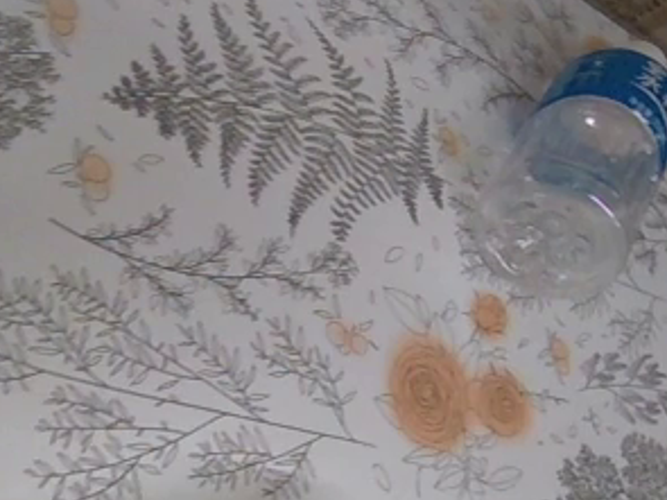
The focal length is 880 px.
[request] If the screen darkens row by row starting at the bottom, which of the bottle at (566, 200) or the blue label at (620, 75) goes dark first?
[reply] The bottle
[request] Reading the picture upward from its lower edge, which comes last, the blue label at (620, 75) or the bottle at (566, 200)?
[reply] The blue label
